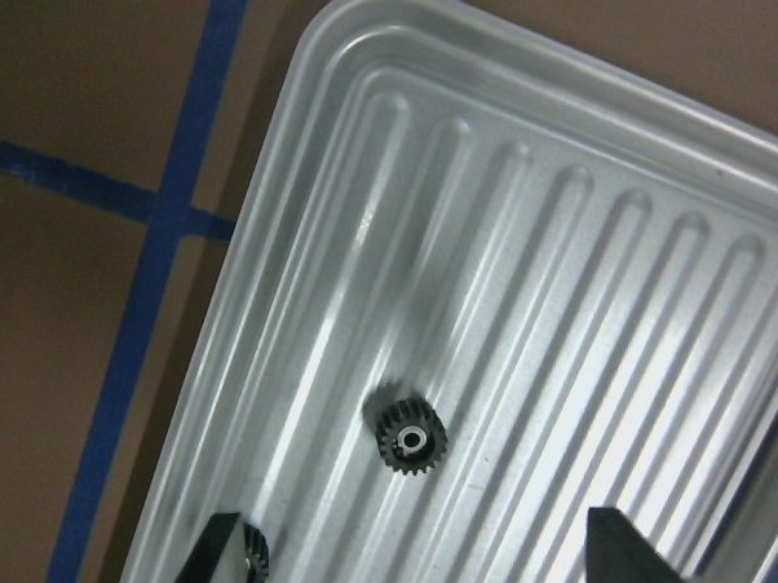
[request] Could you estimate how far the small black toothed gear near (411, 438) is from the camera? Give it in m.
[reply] Close to 0.188 m.
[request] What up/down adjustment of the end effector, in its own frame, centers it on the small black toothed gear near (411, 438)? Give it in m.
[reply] Roughly 0.016 m up.
